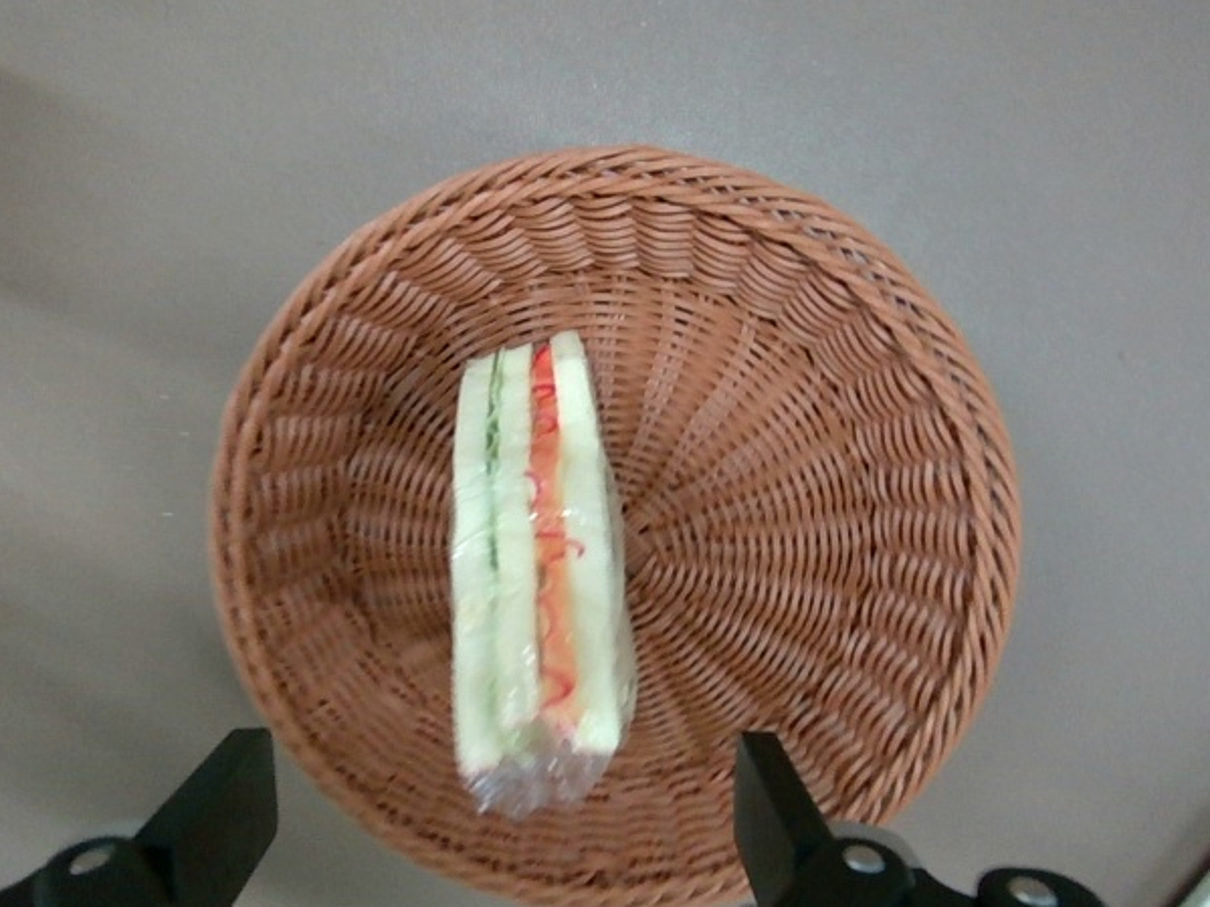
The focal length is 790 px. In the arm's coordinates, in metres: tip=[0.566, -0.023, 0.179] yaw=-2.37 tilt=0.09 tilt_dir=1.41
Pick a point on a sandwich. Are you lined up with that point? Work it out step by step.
Sandwich: pixel (534, 582)
Going straight down, the gripper lands at: (544, 616)
Offset right in the picture ≈ -0.004 m
Offset up in the picture ≈ 0.008 m
Picture right, in the arm's axes = (cos(yaw), sin(yaw)) = (cos(-2.37), sin(-2.37)) = (-0.717, -0.697)
Picture up, in the arm's axes = (-sin(yaw), cos(yaw)) = (0.697, -0.717)
Move = offset right · picture right + offset up · picture up = -0.004 · (-0.717, -0.697) + 0.008 · (0.697, -0.717) = (0.008, -0.003) m
New position = tip + move = (0.566, -0.023) + (0.008, -0.003) = (0.574, -0.026) m
Length of the move = √(0.008² + (-0.003)²) = 0.009 m
Lined up (within 0.02 m)? 0.009 < 0.02, so yes
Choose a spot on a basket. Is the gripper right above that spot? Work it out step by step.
Basket: pixel (869, 501)
Going straight down, the gripper lands at: (544, 616)
Offset right in the picture ≈ 0.121 m
Offset up in the picture ≈ 0.013 m
Picture right, in the arm's axes = (cos(yaw), sin(yaw)) = (cos(-2.37), sin(-2.37)) = (-0.717, -0.697)
Picture up, in the arm's axes = (-sin(yaw), cos(yaw)) = (0.697, -0.717)
Move = offset right · picture right + offset up · picture up = 0.121 · (-0.717, -0.697) + 0.013 · (0.697, -0.717) = (-0.078, -0.094) m
New position = tip + move = (0.566, -0.023) + (-0.078, -0.094) = (0.488, -0.117) m
Length of the move = √((-0.078)² + (-0.094)²) = 0.122 m
Lined up (within 0.02 m)? 0.122 ≥ 0.02, so no
